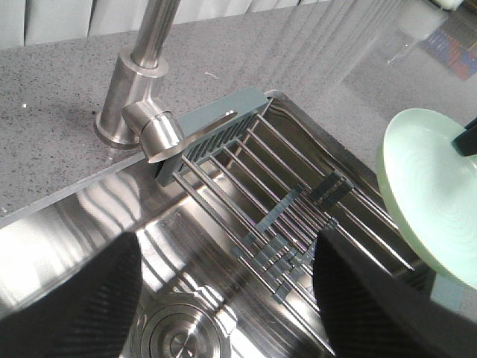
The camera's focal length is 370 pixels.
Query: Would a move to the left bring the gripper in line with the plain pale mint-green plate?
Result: Nope
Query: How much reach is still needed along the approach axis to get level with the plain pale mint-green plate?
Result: 0.257 m
